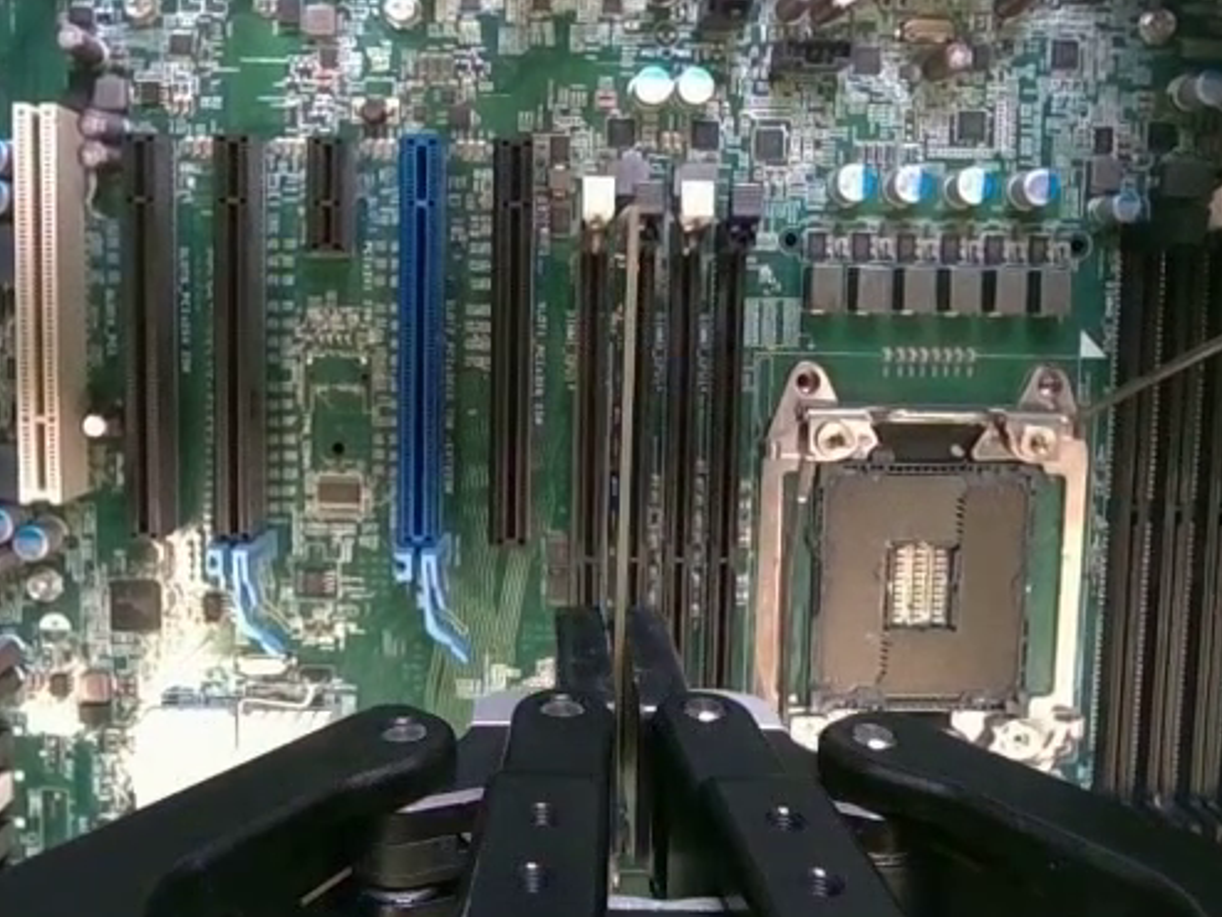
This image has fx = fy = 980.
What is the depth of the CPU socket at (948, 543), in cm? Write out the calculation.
Actual size ≈ 7.6 cm
Edge pixels: (759, 535), (1083, 550)
Apparent size = √((1083 − 759)² + (550 − 535)²) = 324 px
Distance from the camera = focal length × actual size / apparent size = 980 × 7.6 / 324 = 23.0 cm
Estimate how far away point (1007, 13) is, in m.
0.21
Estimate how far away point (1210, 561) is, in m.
0.22
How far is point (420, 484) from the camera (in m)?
0.21
